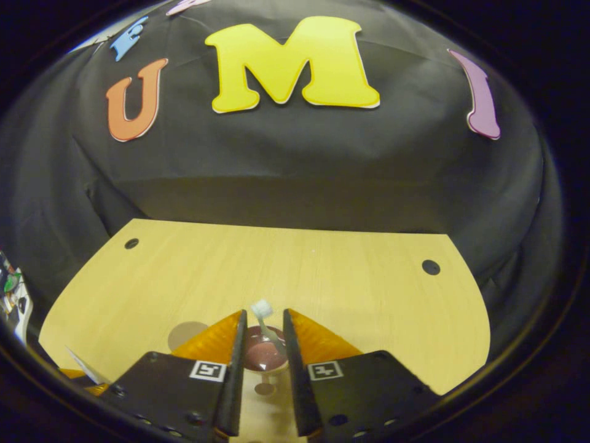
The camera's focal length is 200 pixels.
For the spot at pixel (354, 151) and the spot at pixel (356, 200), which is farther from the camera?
the spot at pixel (356, 200)

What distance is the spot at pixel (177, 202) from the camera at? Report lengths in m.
0.553 m

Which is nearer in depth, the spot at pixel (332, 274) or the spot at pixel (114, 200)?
the spot at pixel (332, 274)

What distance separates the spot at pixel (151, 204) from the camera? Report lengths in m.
0.574 m

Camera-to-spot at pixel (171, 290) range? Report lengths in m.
0.339 m

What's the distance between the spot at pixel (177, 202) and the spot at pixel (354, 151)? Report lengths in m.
0.521 m

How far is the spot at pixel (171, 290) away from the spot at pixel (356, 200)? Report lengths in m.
0.473 m

